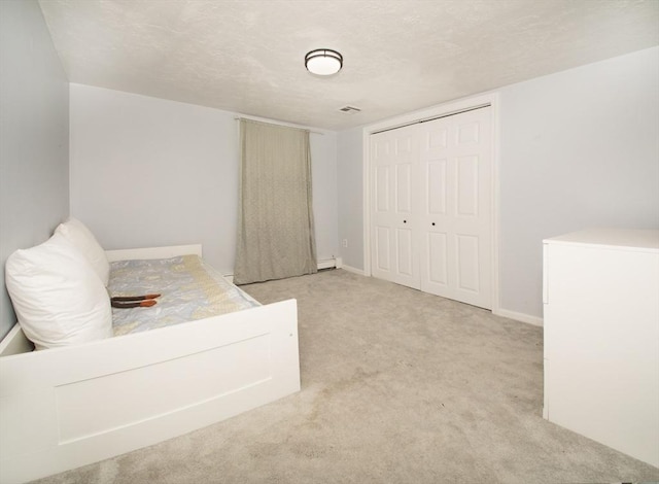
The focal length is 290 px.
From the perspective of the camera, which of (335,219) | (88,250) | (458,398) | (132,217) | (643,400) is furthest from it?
(335,219)

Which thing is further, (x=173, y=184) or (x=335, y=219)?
(x=335, y=219)

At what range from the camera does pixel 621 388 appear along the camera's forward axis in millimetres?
1242

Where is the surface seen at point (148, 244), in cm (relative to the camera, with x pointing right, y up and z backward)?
(-205, -3, -332)

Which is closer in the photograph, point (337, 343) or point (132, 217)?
point (337, 343)

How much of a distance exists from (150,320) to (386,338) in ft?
5.44

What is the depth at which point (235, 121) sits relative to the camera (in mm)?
3793

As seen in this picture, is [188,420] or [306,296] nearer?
[188,420]

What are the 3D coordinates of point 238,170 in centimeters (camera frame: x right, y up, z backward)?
(-119, 94, -383)

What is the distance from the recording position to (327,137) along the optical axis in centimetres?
466

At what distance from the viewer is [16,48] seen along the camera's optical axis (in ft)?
4.60

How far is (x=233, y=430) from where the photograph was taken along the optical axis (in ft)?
4.47

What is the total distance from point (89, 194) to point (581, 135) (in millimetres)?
4545

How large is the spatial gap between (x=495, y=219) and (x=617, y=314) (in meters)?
1.76

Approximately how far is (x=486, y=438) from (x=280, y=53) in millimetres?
2683

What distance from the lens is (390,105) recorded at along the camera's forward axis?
11.1ft

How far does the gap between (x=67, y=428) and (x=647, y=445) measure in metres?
2.30

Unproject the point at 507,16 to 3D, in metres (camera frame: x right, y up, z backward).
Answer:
(1.08, 1.36, -1.77)

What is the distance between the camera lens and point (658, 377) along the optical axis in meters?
1.16

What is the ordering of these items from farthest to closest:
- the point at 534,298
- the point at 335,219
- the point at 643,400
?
the point at 335,219 > the point at 534,298 > the point at 643,400

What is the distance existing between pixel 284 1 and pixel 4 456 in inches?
93.7

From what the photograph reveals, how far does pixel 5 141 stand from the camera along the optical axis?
4.08 feet

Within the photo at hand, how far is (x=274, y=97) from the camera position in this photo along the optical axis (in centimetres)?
313
